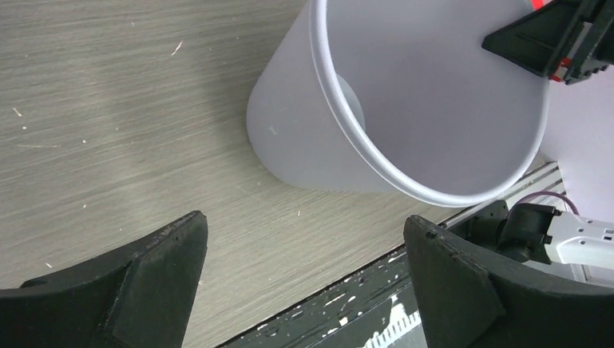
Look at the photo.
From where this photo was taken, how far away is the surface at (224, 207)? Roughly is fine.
about 45 centimetres
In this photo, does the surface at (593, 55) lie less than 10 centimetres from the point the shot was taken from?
nope
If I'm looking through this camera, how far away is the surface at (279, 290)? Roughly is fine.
about 47 centimetres
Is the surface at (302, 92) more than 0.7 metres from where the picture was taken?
nope
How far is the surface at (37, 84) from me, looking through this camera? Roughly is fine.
about 38 centimetres
